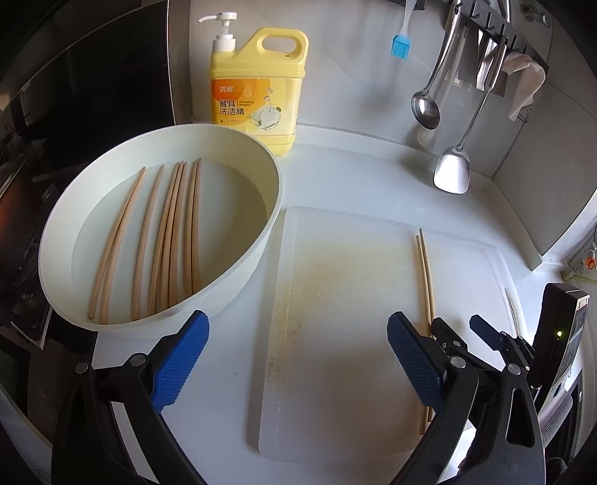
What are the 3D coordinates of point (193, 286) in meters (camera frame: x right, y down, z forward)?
(-0.094, 0.033, 0.187)

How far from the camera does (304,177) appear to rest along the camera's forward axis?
340 mm

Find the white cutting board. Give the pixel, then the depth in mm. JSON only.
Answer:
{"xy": [335, 298], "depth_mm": 214}

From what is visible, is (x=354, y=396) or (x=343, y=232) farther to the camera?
(x=343, y=232)

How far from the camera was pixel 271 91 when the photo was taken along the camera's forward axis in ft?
0.870

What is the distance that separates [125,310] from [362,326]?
224 millimetres

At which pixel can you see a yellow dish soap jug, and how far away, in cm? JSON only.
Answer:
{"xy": [257, 93], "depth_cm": 26.4}

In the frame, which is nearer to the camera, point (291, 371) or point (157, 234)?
point (291, 371)

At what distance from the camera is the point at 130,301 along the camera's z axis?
0.551 ft

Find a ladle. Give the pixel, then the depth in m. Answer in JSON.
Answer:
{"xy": [425, 108], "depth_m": 0.282}

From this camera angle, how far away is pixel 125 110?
25.2 cm

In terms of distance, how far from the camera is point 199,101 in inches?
13.25

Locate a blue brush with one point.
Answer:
(401, 44)

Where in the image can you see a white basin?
[257,238]

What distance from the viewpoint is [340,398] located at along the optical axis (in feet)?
0.521

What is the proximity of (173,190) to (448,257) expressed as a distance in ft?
1.233

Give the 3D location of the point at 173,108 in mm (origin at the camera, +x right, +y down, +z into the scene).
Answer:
(-201, -228, 276)

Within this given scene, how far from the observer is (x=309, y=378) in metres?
0.167

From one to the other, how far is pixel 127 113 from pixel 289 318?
1.365 feet

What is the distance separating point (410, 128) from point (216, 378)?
1.678 ft

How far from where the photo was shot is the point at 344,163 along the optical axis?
0.384m

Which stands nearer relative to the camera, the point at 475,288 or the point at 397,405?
the point at 397,405

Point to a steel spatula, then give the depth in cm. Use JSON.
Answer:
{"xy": [451, 171], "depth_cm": 35.5}
